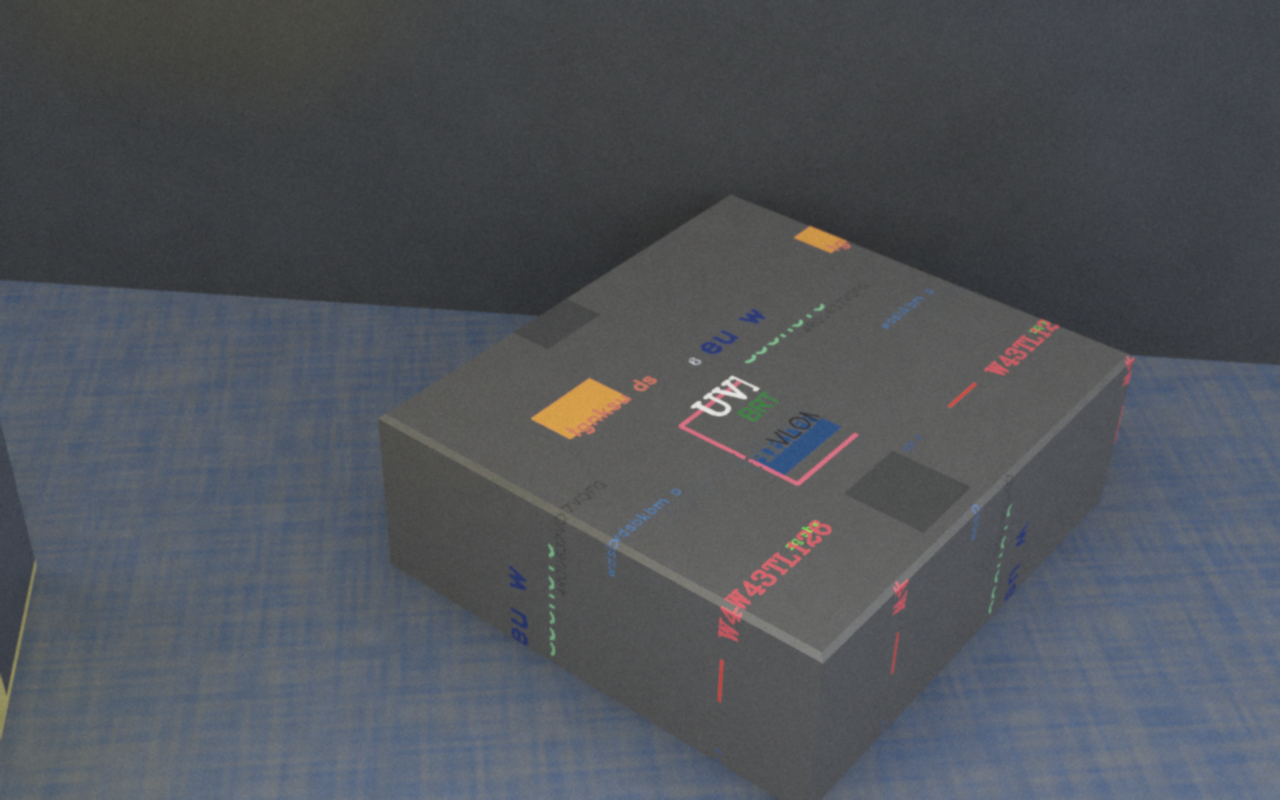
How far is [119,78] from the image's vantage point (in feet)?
0.993

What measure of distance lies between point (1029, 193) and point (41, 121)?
17.5 centimetres

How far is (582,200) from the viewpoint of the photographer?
0.309 m

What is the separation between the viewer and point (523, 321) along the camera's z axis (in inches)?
12.70

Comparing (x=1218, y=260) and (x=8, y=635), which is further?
(x=1218, y=260)

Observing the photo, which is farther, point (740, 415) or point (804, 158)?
point (804, 158)

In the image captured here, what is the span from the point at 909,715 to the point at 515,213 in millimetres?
120

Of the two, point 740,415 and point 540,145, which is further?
point 540,145

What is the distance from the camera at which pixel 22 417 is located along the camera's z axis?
0.971 ft

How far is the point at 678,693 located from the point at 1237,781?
3.03 inches

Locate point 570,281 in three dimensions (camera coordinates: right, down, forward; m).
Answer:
(-0.013, -0.022, 0.319)

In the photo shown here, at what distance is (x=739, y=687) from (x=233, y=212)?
0.146m

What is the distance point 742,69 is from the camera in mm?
291

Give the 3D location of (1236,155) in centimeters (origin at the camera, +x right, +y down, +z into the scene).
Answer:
(10.1, -4.1, 29.2)

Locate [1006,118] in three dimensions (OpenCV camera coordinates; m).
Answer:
(0.062, -0.048, 0.292)

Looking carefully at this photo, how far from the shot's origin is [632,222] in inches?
12.22

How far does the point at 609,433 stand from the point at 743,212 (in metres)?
0.067

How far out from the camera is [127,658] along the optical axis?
0.250 metres

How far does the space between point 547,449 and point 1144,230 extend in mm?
123

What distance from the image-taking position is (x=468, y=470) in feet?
0.791

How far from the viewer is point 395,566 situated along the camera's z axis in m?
0.266
